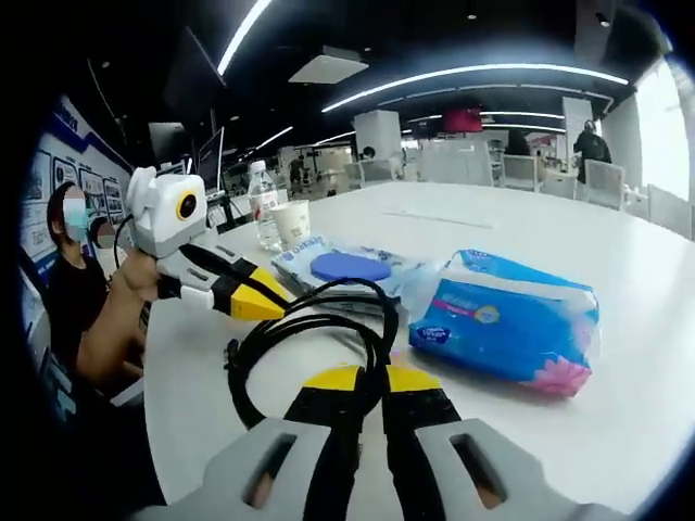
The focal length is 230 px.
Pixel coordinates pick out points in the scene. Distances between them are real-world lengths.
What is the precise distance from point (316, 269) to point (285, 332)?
0.101 m

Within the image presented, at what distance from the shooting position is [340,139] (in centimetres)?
487.7

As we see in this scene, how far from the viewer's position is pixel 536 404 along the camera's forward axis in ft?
0.327

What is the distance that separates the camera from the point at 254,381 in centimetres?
15.2

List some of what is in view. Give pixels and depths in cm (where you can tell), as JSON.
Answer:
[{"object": "tissue pack", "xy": [506, 322], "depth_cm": 12.9}, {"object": "cable", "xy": [315, 326]}, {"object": "white table", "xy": [543, 233], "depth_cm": 34.5}]

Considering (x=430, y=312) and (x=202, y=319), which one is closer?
(x=430, y=312)

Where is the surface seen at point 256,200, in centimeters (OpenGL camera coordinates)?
(-21.0, 12.2, -38.9)

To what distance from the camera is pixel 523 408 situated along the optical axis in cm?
10.1

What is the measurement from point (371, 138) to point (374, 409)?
5230mm

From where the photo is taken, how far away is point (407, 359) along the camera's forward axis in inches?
6.43

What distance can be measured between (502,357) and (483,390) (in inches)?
1.06

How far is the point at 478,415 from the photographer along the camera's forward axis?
10.9 cm

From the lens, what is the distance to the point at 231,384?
0.142 m

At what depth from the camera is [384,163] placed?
271.5cm

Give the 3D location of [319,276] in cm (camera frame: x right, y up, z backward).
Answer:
(-5.7, -1.4, -27.1)

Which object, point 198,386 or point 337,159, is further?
point 337,159

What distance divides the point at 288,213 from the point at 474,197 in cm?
58.3

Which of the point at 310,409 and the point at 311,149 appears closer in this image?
the point at 310,409
